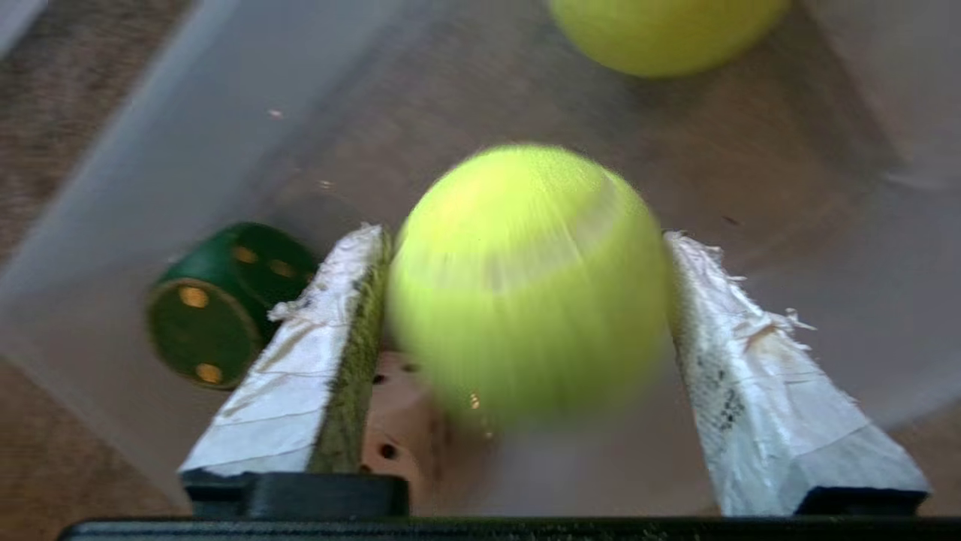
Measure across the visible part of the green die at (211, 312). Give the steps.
Actual span ≈ 6.6 cm
Opposite edges: (173, 370), (270, 226)
Span in the image = √((270 − 173)² + (370 − 226)²) = 174 px
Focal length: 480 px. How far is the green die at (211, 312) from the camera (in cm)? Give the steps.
Distance from the camera = focal length × actual span / span in the image = 480 × 6.6 / 174 = 18.2 cm
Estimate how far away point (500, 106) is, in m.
0.192
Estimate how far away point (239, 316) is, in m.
0.176
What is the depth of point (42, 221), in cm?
25.3
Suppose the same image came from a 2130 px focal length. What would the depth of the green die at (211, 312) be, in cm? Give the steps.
Distance from the camera = focal length × actual span / span in the image = 2130 × 6.6 / 174 = 80.8 cm
